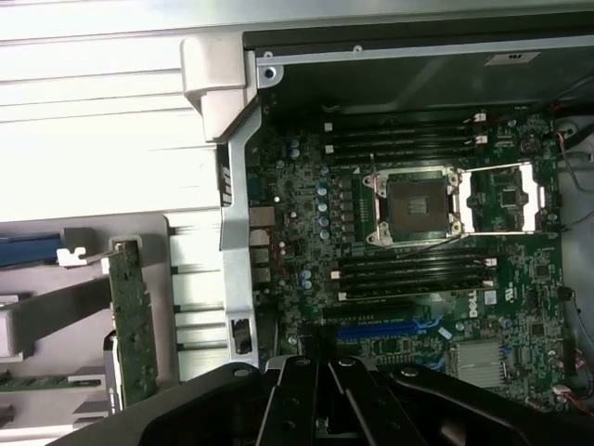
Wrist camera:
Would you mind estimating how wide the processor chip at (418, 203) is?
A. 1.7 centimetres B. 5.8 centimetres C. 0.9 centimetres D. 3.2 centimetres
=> B
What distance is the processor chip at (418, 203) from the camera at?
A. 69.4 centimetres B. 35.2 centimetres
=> B
